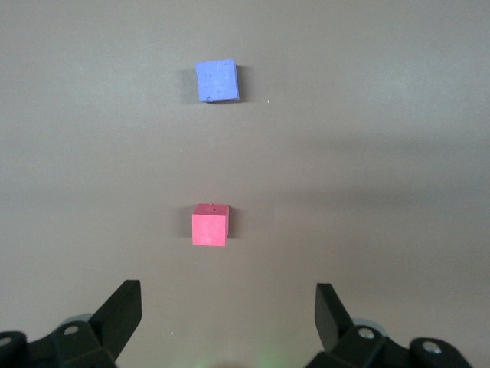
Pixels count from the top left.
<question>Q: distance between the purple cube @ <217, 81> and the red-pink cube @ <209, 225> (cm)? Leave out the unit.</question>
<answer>24.1</answer>
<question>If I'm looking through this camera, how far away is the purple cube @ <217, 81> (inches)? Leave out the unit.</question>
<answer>18.3</answer>
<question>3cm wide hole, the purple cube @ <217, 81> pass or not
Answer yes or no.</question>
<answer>No</answer>
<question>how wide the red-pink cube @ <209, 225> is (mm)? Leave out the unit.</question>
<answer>65</answer>
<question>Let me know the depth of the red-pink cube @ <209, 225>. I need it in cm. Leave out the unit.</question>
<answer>52.6</answer>
